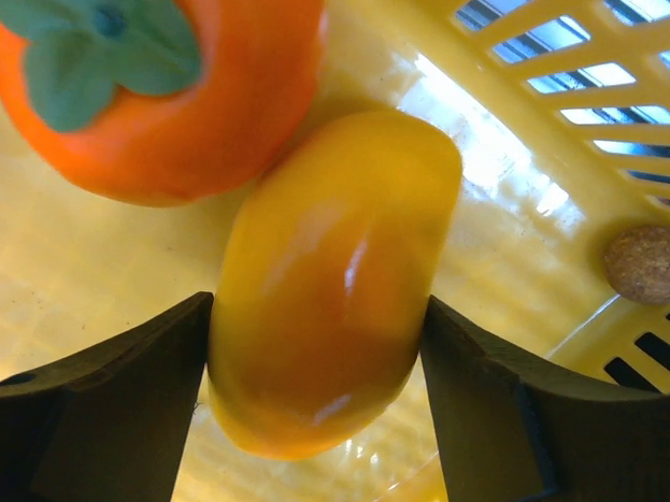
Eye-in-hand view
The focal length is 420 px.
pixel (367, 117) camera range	11.8 cm
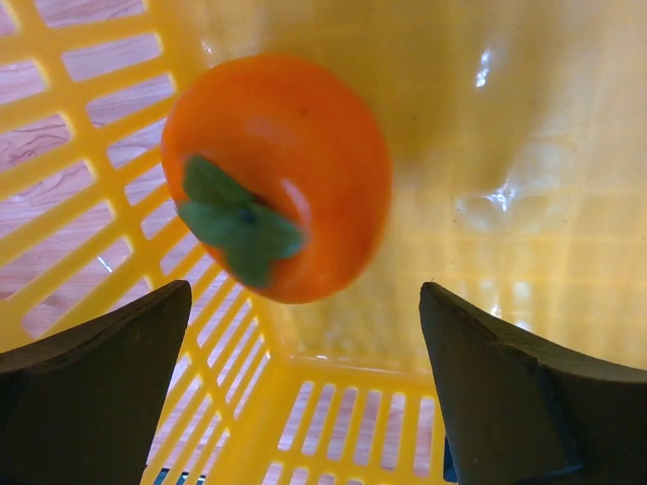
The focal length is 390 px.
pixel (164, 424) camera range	16.7 cm
